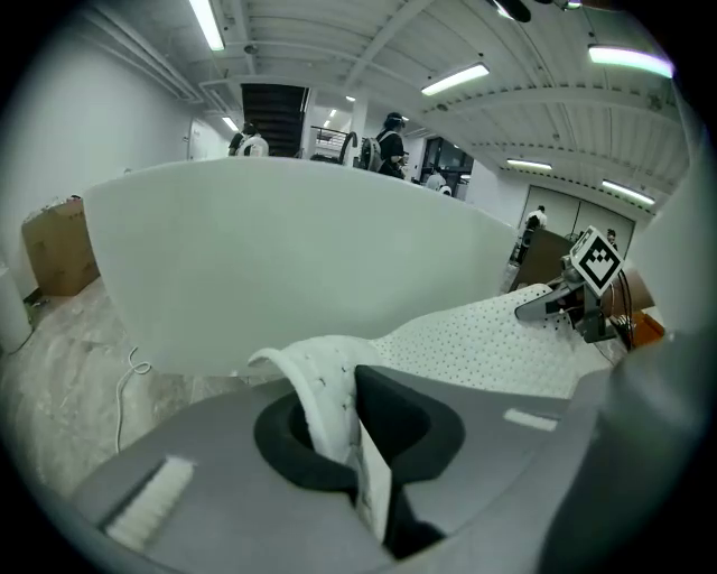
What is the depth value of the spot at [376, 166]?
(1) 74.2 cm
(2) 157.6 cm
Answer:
2
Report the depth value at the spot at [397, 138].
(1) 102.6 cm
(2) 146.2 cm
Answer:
2
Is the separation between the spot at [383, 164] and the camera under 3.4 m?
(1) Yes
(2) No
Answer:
1
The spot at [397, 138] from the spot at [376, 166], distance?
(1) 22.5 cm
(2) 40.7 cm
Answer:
2
